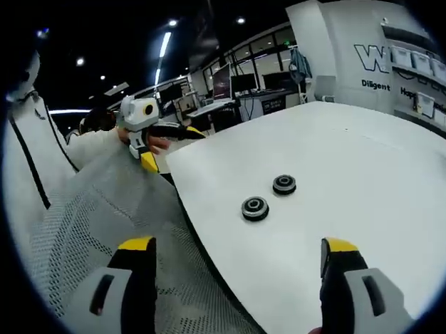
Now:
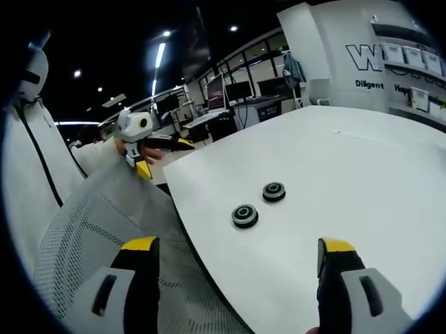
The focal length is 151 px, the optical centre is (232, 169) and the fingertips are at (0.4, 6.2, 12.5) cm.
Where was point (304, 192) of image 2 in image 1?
[313, 187]
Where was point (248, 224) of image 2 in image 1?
[258, 217]
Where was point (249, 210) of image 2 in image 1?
[260, 202]
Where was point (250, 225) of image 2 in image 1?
[260, 218]
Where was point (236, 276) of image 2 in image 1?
[245, 270]
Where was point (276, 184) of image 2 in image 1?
[287, 177]
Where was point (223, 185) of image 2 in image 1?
[230, 176]
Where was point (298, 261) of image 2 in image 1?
[305, 257]
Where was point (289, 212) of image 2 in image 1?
[299, 206]
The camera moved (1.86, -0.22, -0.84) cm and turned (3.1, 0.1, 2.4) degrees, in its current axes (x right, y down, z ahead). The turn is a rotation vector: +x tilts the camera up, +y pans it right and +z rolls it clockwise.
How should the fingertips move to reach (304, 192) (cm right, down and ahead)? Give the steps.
Same point in image 1: (313, 187)
Lens distortion: too large to triangulate
Depth ≈ 26.6 cm
Right of the camera ≈ 14.0 cm
Down from the camera ≈ 4.5 cm
From the fingertips = (right, down, depth) − fingertips = (14.0, 4.5, 26.6) − (0.4, 6.2, 12.5) = (13.6, -1.7, 14.1) cm
Would the fingertips close on that exact spot? no
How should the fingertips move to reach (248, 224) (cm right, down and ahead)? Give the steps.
Same point in image 1: (258, 217)
Lens distortion: too large to triangulate
Depth ≈ 22.9 cm
Right of the camera ≈ 2.6 cm
Down from the camera ≈ 8.7 cm
From the fingertips = (right, down, depth) − fingertips = (2.6, 8.7, 22.9) − (0.4, 6.2, 12.5) = (2.2, 2.5, 10.4) cm
Would the fingertips close on that exact spot? no
